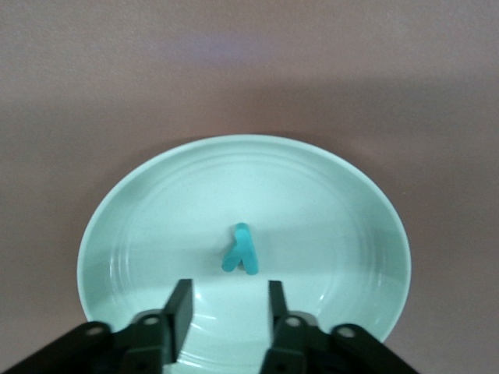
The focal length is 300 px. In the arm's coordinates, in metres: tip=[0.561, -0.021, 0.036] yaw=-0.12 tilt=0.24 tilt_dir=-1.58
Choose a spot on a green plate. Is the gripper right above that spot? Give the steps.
Green plate: pixel (155, 202)
Where the gripper would land: (232, 265)
Offset right in the picture ≈ -0.044 m
Offset up in the picture ≈ 0.044 m
Picture right, in the arm's axes = (cos(yaw), sin(yaw)) = (cos(-0.12), sin(-0.12)) = (0.993, -0.120)
Picture up, in the arm's axes = (-sin(yaw), cos(yaw)) = (0.120, 0.993)
Move = offset right * picture right + offset up * picture up = -0.044 * (0.993, -0.120) + 0.044 * (0.120, 0.993) = (-0.038, 0.049) m
Target = tip + move = (0.561, -0.021) + (-0.038, 0.049) = (0.523, 0.028) m
Distance to move = sqrt((-0.038)^2 + 0.049^2) = 0.062 m
Lined up (within 0.02 m)? 0.062 >= 0.02, so no
